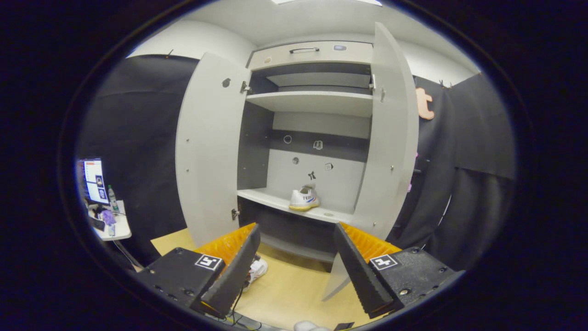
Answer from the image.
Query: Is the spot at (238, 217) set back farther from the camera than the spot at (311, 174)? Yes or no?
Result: No
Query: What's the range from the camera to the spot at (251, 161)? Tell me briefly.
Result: About 66.1 centimetres from the camera.
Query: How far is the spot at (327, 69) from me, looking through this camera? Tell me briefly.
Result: It's 43.2 centimetres away.
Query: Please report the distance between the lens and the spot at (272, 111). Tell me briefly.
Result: Approximately 72.3 centimetres.
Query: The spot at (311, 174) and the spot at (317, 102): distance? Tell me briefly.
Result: It comes to 39.2 centimetres.
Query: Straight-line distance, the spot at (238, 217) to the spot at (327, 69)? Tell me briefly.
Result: It's about 80.5 centimetres.
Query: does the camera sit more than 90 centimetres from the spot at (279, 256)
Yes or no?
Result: No
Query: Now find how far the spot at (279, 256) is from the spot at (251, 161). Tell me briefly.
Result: They're about 53.0 centimetres apart.
